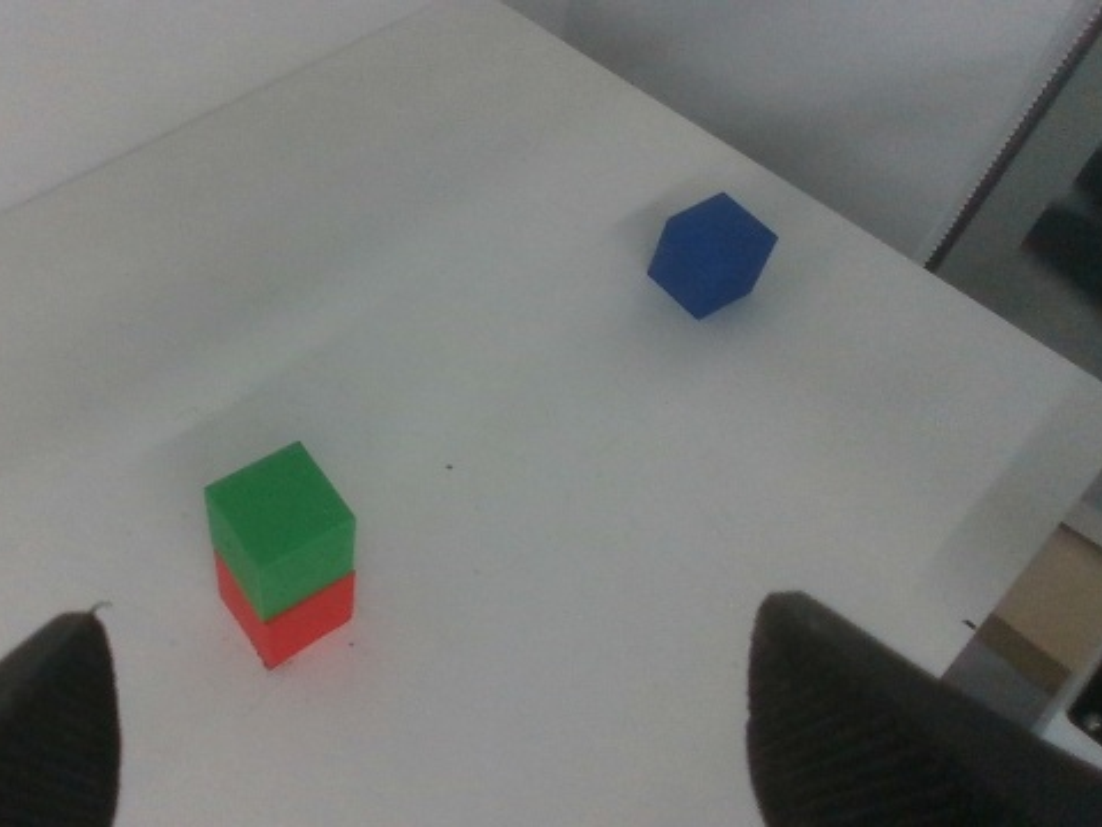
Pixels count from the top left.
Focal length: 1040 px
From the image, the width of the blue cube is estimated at 0.071 m.
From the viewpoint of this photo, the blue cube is 0.638 m away.
